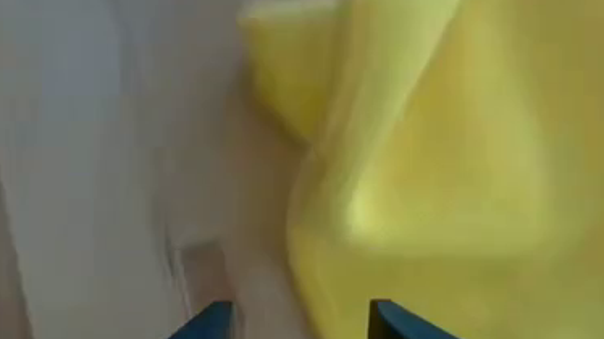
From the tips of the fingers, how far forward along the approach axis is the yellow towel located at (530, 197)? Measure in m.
0.068 meters.
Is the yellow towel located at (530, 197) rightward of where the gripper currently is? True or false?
True.
